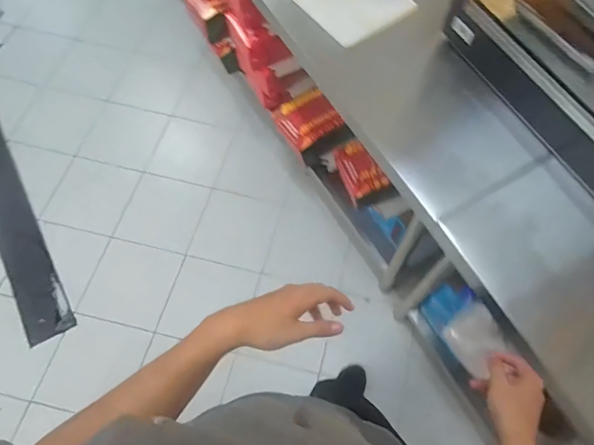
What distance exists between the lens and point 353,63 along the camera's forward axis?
1141mm

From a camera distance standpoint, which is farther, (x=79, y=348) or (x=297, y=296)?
(x=79, y=348)

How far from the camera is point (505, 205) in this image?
95.7 cm

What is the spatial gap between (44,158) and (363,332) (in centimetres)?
150.8

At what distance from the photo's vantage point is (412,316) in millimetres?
1413

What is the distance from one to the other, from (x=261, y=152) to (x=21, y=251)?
3.277 ft

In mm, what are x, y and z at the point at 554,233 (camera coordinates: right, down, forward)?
(589, 24, 914)

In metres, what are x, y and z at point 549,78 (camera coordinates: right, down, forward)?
(0.535, -0.306, 0.848)

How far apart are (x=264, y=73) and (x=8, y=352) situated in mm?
1331

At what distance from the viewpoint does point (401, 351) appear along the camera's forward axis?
1.399 meters

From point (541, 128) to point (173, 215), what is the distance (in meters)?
1.479

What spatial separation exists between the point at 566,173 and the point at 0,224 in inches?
76.86

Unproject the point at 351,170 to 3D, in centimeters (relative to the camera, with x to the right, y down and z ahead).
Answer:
(16.5, -15.5, 125.5)

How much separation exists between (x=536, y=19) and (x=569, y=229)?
0.459 metres

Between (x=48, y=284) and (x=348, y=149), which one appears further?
(x=48, y=284)

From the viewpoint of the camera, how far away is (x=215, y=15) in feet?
5.261

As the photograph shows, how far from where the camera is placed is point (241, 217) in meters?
1.864

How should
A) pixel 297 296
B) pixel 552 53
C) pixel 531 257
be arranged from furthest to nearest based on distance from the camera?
pixel 531 257, pixel 552 53, pixel 297 296

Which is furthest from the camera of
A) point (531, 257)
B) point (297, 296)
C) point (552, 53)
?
point (531, 257)

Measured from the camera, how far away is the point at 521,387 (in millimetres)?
513

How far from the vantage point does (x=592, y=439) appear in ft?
3.377

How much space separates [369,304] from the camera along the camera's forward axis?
1534 mm

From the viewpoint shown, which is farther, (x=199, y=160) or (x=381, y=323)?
(x=199, y=160)
